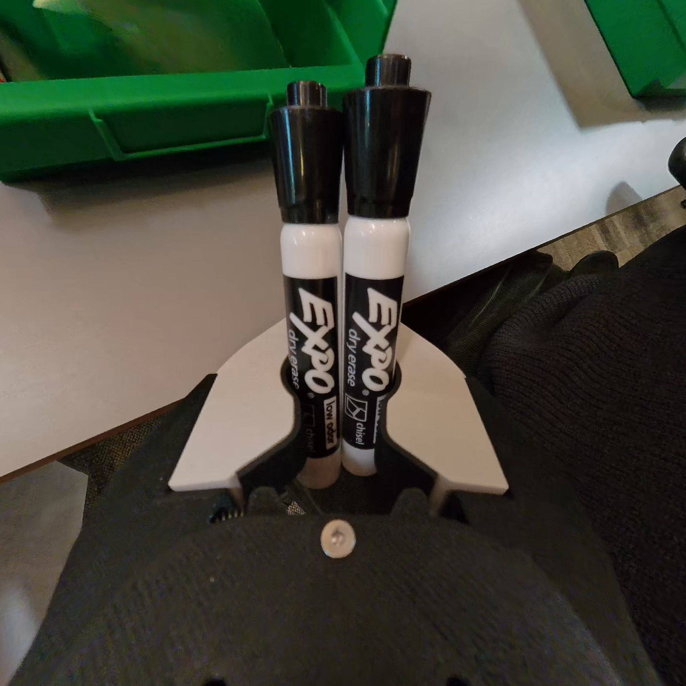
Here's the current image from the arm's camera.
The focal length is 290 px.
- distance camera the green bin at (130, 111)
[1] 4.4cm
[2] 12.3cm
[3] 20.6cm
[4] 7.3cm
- 2
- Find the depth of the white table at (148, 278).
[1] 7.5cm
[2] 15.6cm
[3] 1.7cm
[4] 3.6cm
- 2
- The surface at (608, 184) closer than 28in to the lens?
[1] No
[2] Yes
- 2
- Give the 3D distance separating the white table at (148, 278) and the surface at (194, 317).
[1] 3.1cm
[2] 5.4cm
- 1
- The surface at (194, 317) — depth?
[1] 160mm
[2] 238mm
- 1
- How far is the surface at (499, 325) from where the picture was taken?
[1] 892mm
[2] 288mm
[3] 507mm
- 2
